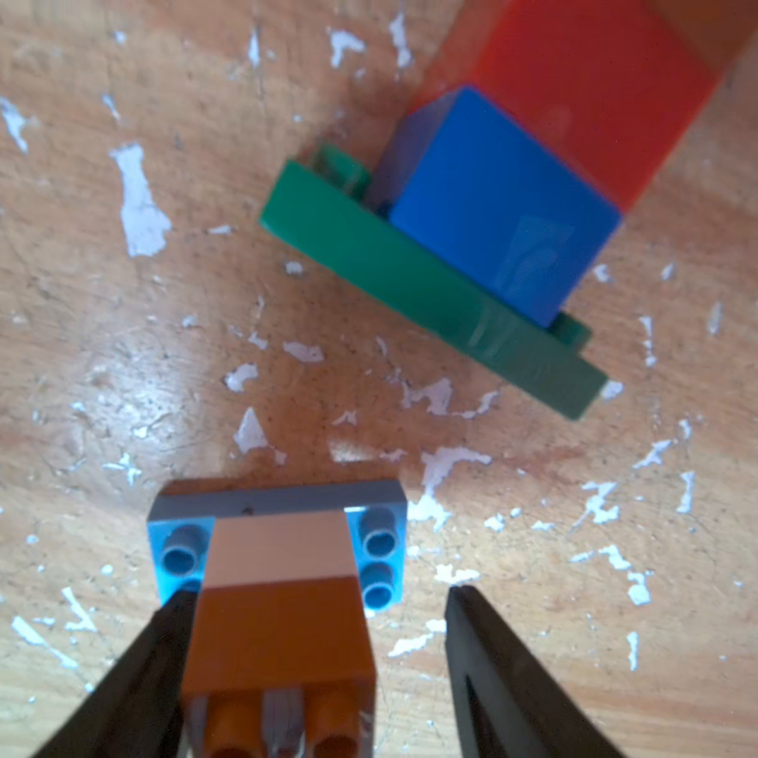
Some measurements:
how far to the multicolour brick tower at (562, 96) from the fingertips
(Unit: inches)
4 inches
